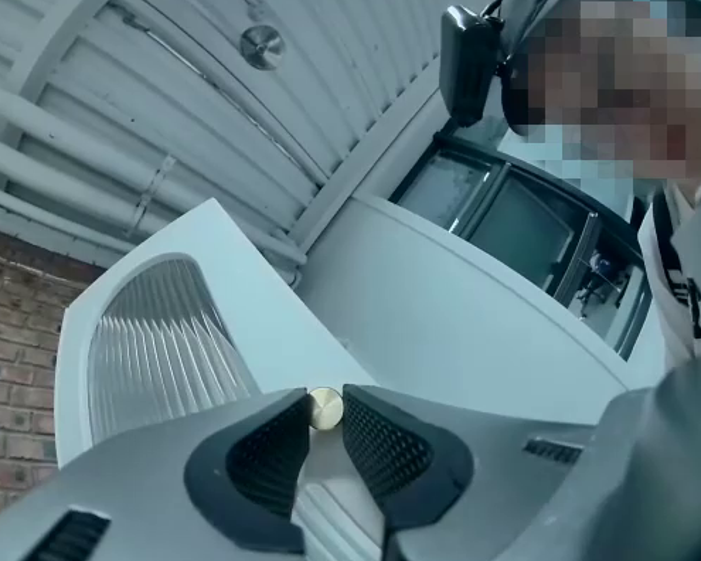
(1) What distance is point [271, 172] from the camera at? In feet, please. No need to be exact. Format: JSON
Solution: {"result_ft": 4}
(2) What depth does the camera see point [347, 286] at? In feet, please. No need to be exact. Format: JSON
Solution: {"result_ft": 5}
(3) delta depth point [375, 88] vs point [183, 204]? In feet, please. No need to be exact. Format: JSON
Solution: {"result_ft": 2}
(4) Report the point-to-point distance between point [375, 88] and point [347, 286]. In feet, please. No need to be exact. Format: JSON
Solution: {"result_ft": 5}
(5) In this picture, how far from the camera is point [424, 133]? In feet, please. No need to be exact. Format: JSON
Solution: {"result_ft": 5}
